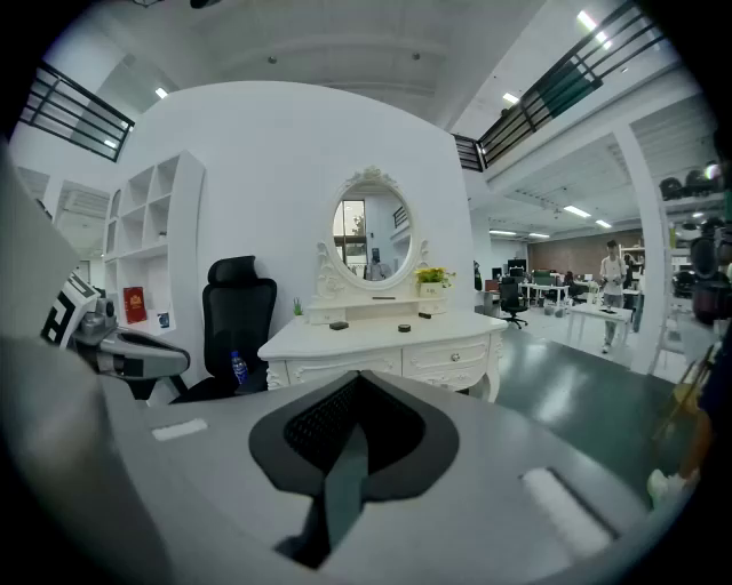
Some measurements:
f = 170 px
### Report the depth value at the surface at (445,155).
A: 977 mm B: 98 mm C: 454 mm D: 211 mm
A

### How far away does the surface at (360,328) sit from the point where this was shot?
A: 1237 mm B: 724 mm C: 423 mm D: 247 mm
B

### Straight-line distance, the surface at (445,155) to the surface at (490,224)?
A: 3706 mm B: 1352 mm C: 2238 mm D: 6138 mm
A

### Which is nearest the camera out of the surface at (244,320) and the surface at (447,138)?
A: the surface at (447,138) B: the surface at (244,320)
B

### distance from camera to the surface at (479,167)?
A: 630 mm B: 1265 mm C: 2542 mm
C

